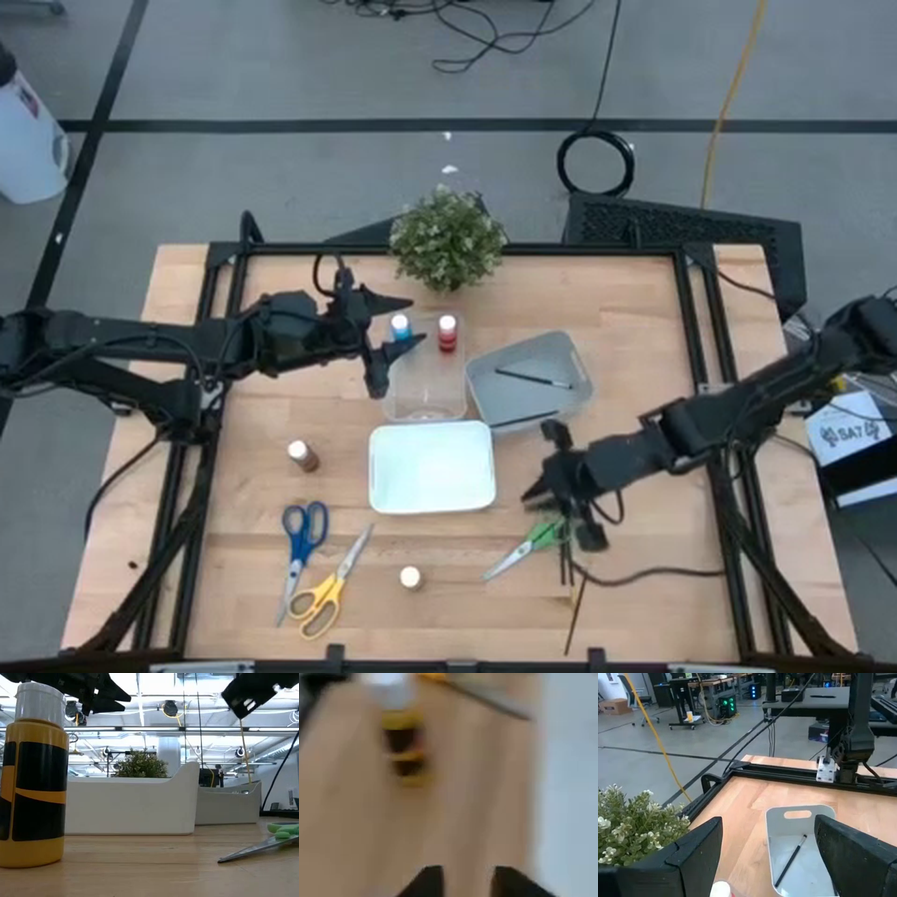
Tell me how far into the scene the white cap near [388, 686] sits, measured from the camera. It's about 0.258m away.
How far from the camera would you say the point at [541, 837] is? I'd estimate 0.287m.
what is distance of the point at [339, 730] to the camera Approximately 0.377m.
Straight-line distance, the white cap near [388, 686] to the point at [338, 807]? Close to 0.113m.
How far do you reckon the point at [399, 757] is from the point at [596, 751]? It's about 0.152m.
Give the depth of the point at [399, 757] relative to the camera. Maybe 0.302m.
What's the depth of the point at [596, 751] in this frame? The point at [596, 751] sits about 0.330m away.
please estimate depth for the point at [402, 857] 0.291m, roughly.
